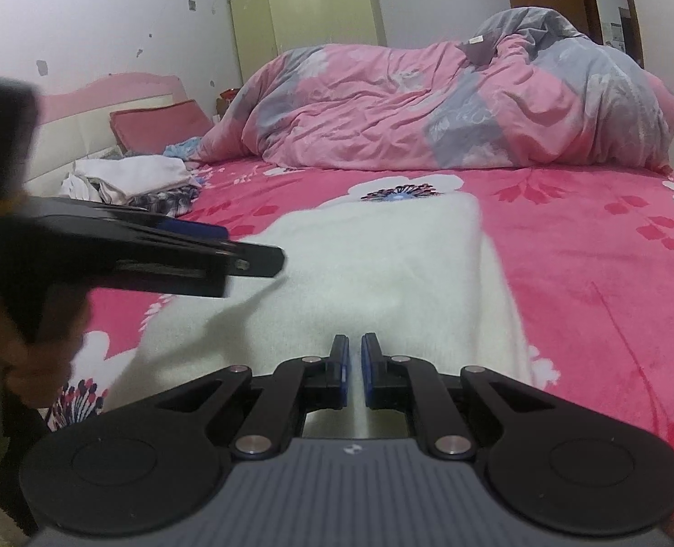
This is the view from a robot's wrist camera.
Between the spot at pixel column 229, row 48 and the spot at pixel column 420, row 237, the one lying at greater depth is the spot at pixel column 229, row 48.
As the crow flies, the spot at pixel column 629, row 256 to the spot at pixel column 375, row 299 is 28 cm.
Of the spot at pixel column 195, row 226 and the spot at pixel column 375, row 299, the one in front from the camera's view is the spot at pixel column 375, row 299.
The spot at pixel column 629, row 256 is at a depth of 24 cm.
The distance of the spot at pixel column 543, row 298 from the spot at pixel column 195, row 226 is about 26 cm.
